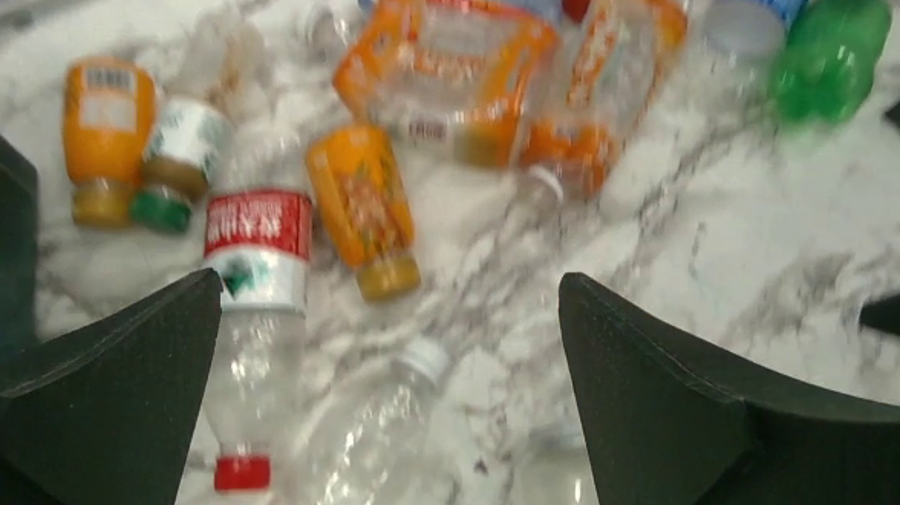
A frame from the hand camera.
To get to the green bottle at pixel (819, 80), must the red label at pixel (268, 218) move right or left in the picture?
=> right
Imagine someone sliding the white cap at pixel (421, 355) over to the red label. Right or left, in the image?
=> left
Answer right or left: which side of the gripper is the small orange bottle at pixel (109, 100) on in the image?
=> left
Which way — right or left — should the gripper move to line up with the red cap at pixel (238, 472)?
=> left
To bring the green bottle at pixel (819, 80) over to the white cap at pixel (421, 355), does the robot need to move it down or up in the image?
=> down
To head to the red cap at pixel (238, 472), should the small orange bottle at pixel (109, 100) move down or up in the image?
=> down
